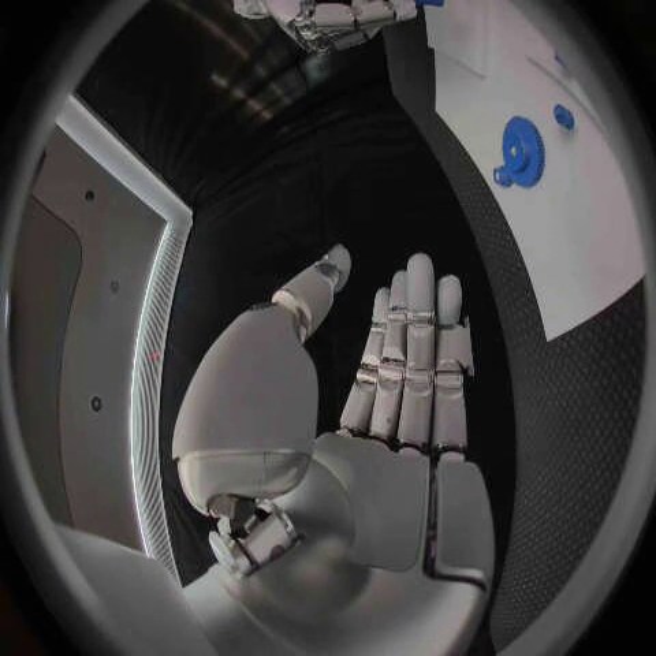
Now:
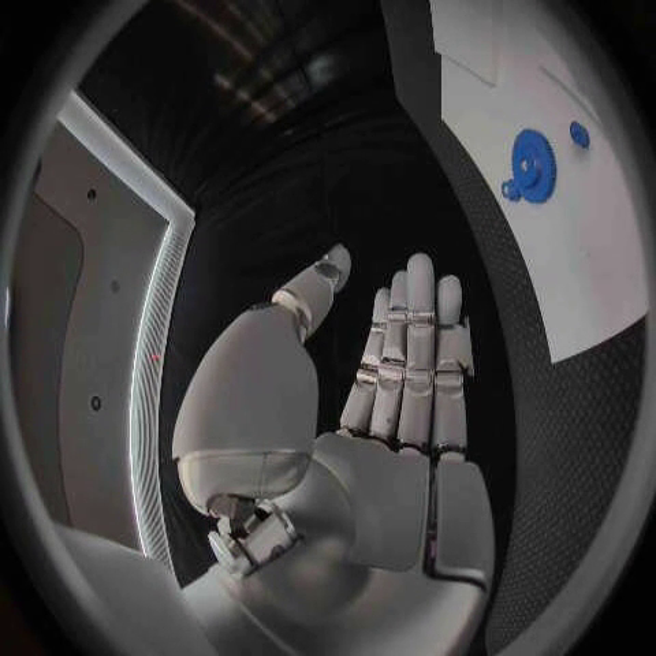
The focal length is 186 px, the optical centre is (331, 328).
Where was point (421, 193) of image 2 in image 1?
[418, 186]
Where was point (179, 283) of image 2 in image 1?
[178, 283]
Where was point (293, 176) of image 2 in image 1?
[290, 173]
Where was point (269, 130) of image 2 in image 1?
[266, 128]
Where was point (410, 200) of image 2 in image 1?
[407, 193]
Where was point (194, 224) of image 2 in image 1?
[192, 223]
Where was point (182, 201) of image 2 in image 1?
[179, 200]
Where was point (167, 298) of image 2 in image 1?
[166, 298]
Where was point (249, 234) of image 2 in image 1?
[247, 231]
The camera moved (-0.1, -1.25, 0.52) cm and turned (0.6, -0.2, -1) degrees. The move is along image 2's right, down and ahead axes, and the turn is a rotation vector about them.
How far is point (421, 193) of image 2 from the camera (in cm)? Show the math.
Same point in image 1: (418, 186)
Lens distortion: too large to triangulate
Estimated depth: about 68.8 cm
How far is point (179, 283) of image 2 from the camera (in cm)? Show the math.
Same point in image 1: (178, 283)
Lens distortion: too large to triangulate
Estimated depth: about 133.7 cm
